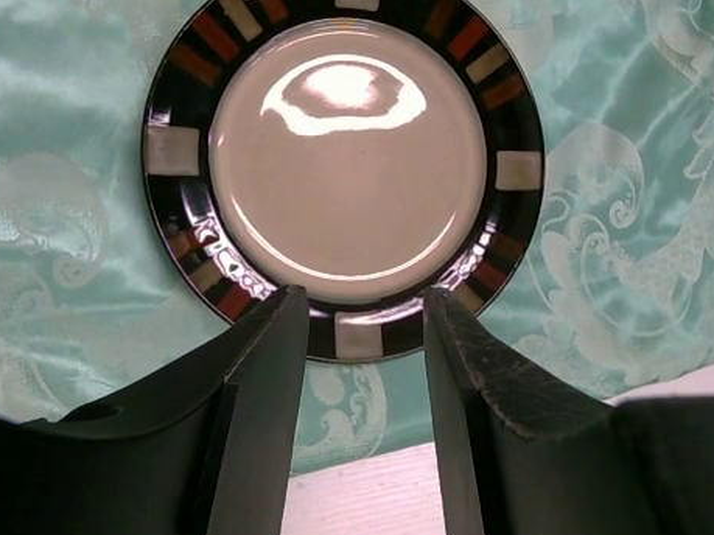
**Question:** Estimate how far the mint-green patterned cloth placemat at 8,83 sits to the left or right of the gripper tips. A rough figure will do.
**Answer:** Left: 184 mm

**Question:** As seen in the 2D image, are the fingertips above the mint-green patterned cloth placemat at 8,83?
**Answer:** No

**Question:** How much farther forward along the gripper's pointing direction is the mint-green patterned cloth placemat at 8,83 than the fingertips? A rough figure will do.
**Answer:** Around 168 mm

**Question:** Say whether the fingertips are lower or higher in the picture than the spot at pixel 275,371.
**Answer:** Higher

